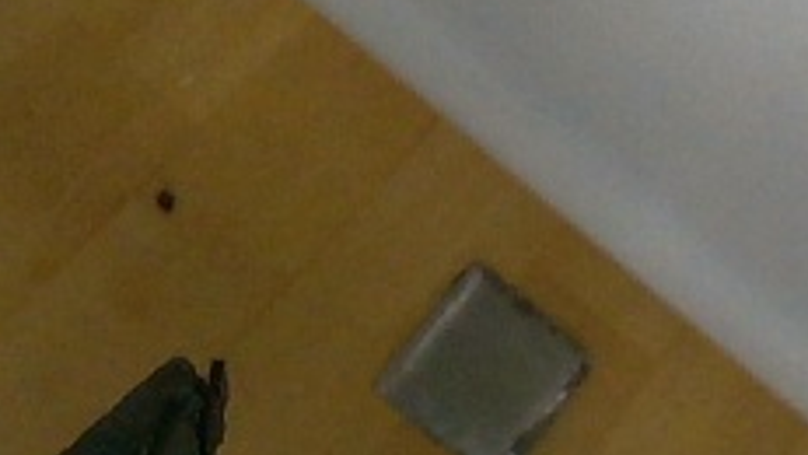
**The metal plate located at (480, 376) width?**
Around 12.2 centimeters, I'd say.

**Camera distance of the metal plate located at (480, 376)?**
Depth: 105.4 centimeters.

